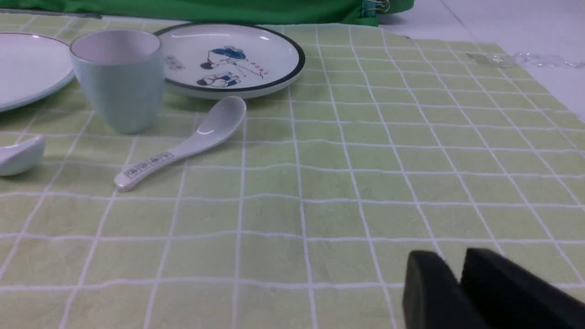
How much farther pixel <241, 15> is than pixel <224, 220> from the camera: 31.4 centimeters.
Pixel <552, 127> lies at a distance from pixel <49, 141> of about 49.4 centimeters.
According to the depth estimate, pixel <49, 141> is 35.8 centimeters from the camera.
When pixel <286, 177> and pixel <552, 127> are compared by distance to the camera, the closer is pixel <286, 177>.
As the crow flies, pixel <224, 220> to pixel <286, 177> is 6.9 centimeters.
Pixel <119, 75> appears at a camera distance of 32.9 centimeters.
